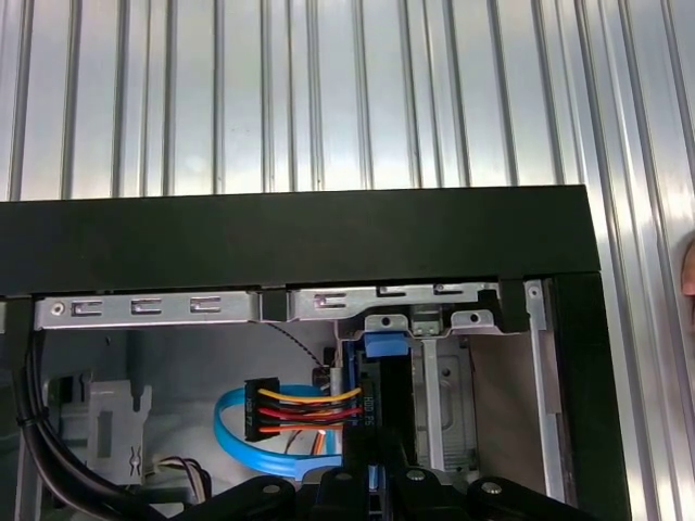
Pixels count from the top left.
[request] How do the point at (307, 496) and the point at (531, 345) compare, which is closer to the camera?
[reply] point at (307, 496)
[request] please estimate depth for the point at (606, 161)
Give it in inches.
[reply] 14.2
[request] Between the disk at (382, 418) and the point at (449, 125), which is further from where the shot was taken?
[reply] point at (449, 125)
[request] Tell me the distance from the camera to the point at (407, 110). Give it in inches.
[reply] 14.3
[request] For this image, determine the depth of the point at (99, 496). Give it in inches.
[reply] 8.0
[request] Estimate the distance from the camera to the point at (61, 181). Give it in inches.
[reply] 13.5
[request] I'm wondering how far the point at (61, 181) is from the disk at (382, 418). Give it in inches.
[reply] 12.8
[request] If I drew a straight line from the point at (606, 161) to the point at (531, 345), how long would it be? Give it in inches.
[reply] 10.7
